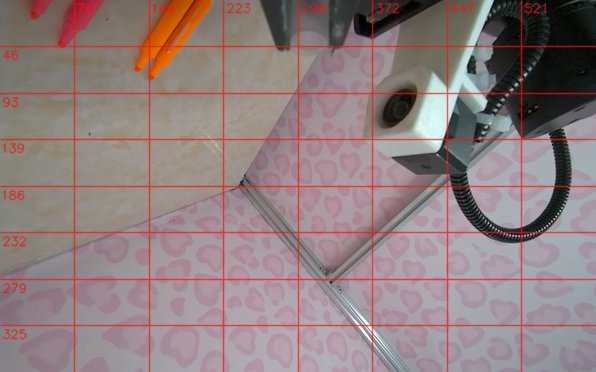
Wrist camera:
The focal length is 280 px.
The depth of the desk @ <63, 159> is 373 mm.
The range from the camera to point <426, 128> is 112 mm.
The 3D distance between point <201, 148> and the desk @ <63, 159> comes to 233 mm.
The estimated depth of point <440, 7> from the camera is 135 mm.
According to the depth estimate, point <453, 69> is 118 mm from the camera.
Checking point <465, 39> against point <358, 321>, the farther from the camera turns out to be point <358, 321>.
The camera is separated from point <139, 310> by 547 mm.
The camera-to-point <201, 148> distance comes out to 578 mm.
